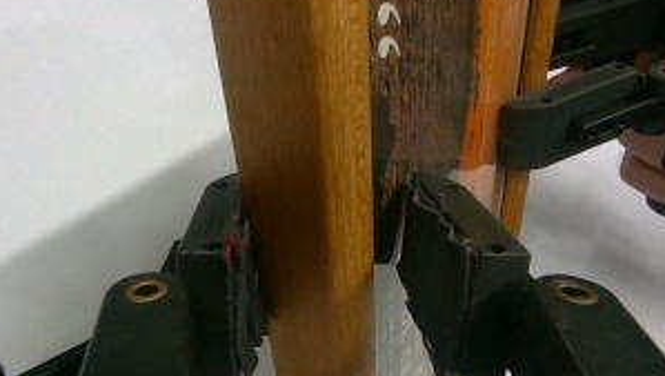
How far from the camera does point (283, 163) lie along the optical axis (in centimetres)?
7.4

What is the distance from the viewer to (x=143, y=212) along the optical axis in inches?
7.99

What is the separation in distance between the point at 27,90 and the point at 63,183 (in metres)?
0.066

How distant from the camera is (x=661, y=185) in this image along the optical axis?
22.0 cm

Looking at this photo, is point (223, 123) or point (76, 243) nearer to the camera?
point (76, 243)

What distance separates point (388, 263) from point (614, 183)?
0.301 metres

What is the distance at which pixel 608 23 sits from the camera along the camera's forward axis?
0.189 m

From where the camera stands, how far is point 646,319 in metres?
0.261

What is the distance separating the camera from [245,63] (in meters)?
0.070

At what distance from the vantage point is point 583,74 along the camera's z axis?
6.19 inches

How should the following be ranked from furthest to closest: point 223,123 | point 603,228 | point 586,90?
point 603,228 > point 223,123 > point 586,90

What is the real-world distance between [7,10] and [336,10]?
28.9cm

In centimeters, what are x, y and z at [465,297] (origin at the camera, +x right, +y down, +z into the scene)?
(1.9, 1.6, 7.2)

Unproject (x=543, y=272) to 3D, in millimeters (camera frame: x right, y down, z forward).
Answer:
(109, 44, 260)

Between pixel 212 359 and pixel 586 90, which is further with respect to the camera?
pixel 586 90

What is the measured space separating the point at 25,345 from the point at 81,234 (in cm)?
4.8

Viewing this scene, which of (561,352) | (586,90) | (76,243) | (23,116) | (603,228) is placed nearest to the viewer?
(561,352)

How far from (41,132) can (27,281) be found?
80 mm

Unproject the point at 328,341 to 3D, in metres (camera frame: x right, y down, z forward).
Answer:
(-0.001, 0.028, 0.087)

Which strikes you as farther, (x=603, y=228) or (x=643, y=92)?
(x=603, y=228)

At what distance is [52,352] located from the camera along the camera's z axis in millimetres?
154

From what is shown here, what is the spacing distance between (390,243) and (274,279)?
24 mm

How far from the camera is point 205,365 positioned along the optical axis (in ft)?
0.252
